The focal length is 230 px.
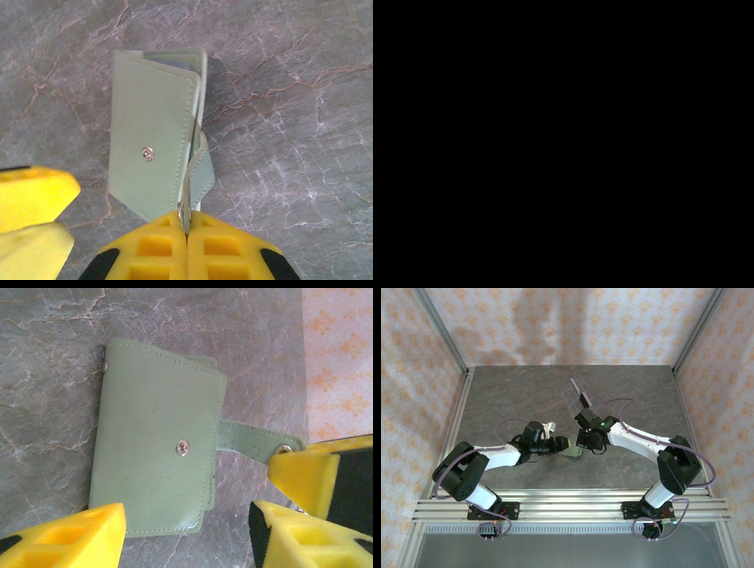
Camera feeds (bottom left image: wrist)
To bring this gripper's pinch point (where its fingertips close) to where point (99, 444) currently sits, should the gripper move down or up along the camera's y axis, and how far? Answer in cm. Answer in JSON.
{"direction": "up", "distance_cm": 2.6}

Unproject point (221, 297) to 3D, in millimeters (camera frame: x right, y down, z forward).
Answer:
(40, -137, 239)

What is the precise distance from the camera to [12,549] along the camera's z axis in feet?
0.20

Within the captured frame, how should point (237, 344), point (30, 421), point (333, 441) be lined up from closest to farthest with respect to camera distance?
point (30, 421) → point (333, 441) → point (237, 344)

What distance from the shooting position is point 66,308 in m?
0.11

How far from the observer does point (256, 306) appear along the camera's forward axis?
314mm

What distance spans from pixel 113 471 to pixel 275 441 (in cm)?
9.5

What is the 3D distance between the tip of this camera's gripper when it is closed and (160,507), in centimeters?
4.7

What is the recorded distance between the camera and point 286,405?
43.0 cm

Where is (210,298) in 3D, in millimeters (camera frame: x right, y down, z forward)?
(26, -125, 220)

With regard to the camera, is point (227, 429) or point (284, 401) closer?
point (227, 429)

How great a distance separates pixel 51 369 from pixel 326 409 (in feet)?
2.18

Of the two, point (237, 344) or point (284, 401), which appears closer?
point (237, 344)

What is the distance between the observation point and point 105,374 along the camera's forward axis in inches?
4.84

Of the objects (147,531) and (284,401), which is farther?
(284,401)

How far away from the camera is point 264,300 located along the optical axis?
0.34m

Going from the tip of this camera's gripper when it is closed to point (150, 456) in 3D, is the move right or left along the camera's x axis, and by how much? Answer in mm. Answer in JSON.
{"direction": "left", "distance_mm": 20}

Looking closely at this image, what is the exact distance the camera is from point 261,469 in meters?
0.32

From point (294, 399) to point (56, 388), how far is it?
469 mm

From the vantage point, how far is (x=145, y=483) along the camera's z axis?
131 millimetres

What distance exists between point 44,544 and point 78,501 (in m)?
0.06

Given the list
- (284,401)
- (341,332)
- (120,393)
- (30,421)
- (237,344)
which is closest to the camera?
(30,421)

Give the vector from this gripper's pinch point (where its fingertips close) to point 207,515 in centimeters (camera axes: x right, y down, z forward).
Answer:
(2.1, 4.7, 12.0)

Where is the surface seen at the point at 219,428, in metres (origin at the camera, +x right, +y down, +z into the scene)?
(0.025, 0.000, 0.155)

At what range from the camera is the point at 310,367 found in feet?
2.00

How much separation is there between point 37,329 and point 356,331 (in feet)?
2.20

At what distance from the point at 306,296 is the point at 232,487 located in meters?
0.59
